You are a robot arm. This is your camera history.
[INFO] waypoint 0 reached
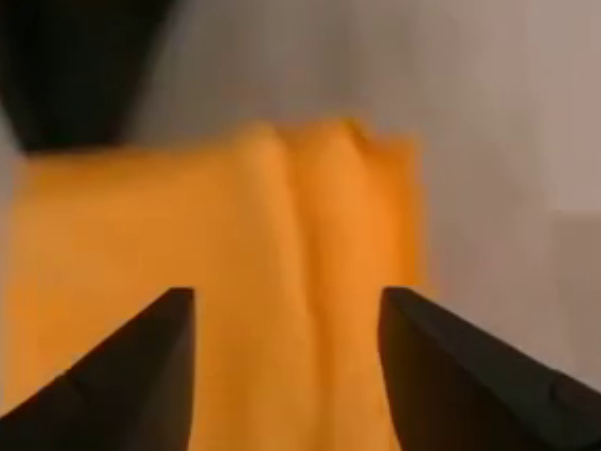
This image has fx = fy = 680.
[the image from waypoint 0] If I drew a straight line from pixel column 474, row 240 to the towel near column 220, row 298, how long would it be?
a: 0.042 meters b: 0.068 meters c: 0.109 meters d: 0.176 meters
b
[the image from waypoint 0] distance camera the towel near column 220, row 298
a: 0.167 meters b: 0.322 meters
a
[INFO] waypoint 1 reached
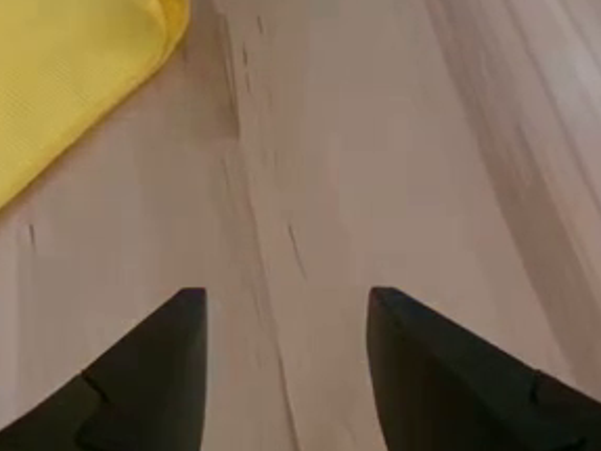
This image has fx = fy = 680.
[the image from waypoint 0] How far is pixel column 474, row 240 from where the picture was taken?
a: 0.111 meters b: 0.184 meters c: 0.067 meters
b
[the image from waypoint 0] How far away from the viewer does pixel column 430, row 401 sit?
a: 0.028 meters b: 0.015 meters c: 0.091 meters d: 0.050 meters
c
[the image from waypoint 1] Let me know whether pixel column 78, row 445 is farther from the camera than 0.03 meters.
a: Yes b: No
a
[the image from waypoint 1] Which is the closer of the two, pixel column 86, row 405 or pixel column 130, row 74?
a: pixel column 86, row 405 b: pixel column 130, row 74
a
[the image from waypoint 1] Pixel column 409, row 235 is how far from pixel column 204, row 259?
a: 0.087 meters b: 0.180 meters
a
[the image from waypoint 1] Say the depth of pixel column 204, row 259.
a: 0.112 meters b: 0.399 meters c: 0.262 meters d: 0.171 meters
c
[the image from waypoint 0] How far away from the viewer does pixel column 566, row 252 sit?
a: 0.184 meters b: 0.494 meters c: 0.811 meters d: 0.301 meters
a
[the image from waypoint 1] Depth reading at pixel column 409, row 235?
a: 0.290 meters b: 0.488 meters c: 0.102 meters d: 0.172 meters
a
